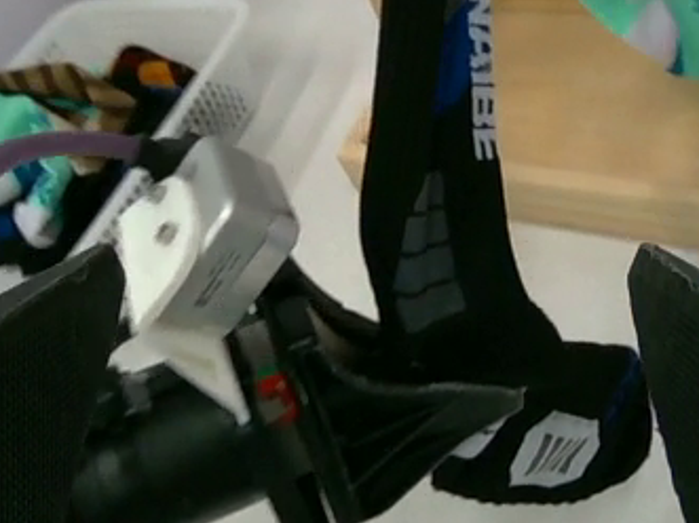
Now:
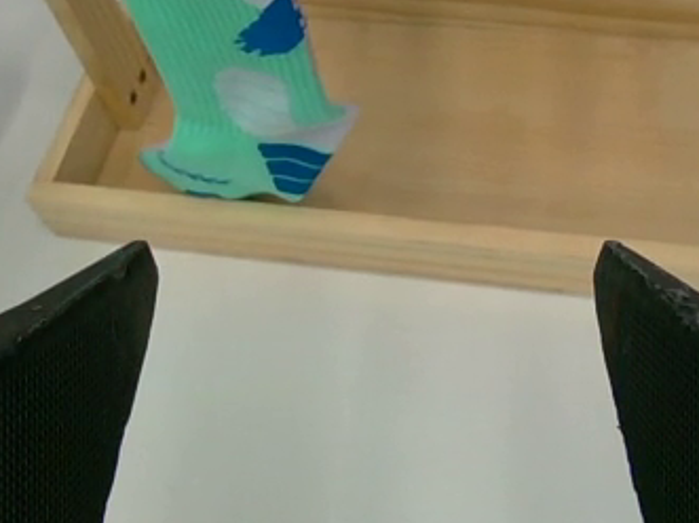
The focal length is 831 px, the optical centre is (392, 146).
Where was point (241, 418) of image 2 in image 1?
hidden
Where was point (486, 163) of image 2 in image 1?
out of view
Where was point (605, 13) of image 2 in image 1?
out of view
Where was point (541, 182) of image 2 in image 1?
out of view
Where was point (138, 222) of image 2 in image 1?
hidden
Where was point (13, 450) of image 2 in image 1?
on the gripper
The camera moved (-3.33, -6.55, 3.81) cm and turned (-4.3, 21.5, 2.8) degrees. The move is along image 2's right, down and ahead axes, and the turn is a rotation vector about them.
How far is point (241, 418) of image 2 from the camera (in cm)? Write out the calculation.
In image 1: hidden, so can't triangulate
Depth ≈ 49.6 cm
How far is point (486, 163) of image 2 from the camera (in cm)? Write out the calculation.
In image 1: out of view, so can't triangulate
Depth ≈ 58.2 cm
